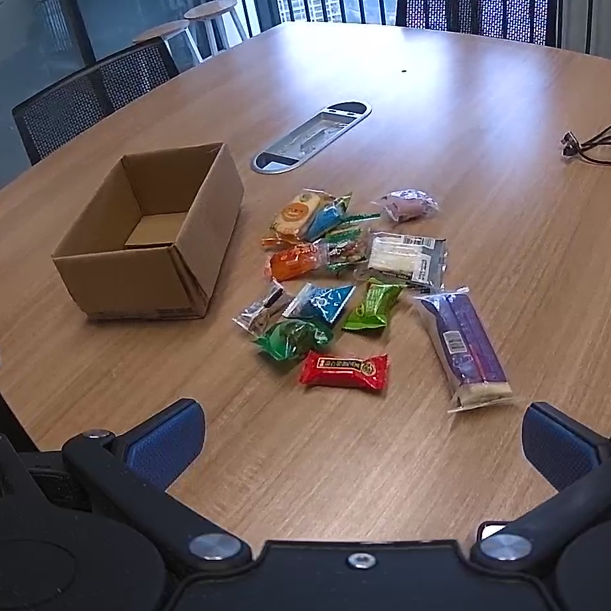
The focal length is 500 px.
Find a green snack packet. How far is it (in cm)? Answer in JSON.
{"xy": [287, 339], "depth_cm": 41.9}
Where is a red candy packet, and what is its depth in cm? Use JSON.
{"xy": [320, 369], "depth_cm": 41.5}
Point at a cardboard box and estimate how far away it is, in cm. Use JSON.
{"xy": [117, 276], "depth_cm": 44.9}
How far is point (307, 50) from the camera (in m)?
1.108
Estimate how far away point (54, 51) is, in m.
1.845
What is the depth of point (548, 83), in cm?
83.2
